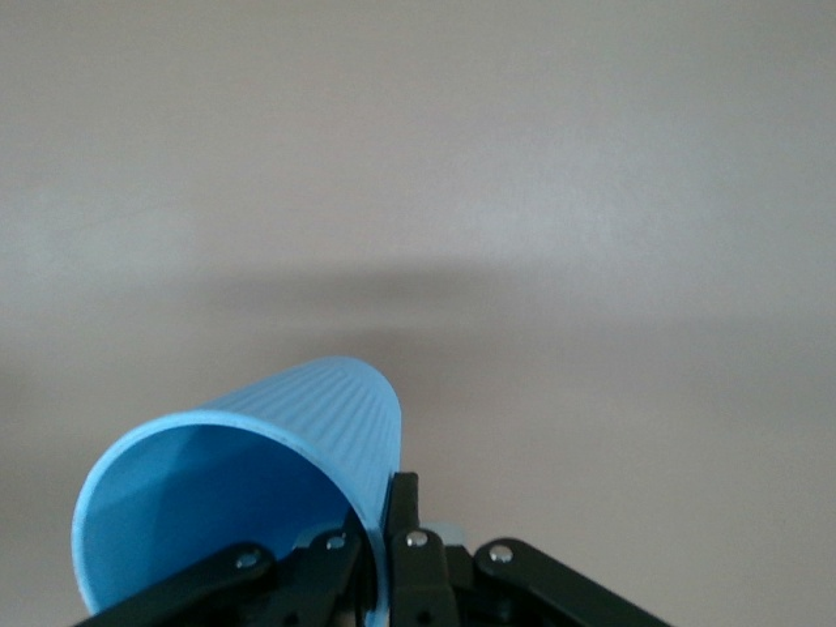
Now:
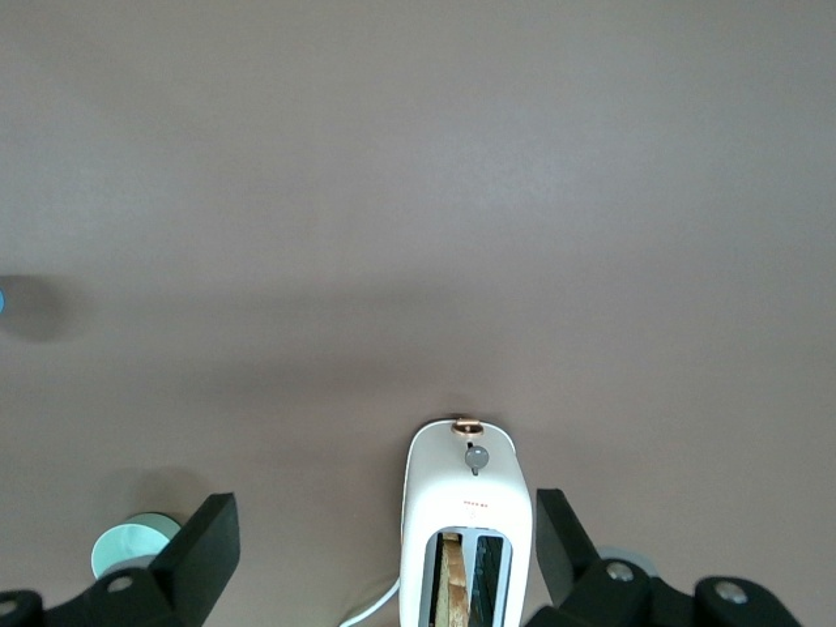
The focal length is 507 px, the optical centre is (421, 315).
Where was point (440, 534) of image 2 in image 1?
out of view
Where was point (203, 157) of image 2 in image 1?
[60, 277]
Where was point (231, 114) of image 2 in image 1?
[94, 222]
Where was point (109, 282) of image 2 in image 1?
out of view
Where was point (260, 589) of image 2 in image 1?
out of view
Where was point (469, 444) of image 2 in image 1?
out of view
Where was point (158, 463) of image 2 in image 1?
out of view
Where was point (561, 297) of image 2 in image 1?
[546, 477]
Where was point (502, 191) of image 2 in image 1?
[459, 329]
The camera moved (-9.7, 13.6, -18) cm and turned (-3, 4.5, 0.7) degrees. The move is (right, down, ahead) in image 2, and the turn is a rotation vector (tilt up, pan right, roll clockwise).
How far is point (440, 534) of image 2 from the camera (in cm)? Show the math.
Match in image 1: out of view, so can't triangulate
Estimated depth ~ 53.9 cm
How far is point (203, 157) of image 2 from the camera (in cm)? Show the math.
Match in image 1: (60, 277)
Lens distortion: small
With the camera's turn undone = (60, 277) rotated by (3, -4.5, -0.7) degrees = (-7, 252)
Shift in x = -7 - 203 = -210 px
Pixels from centre = -7 - 421 = -428 px
Depth = (focal length * move right - pixels from centre * move ahead) / shift = (507 * (-9.7) - (-428) * (-18)) / (-210) = (-4917.9 - 7704) / (-210) = -12621.9 / (-210) = 60.1 cm
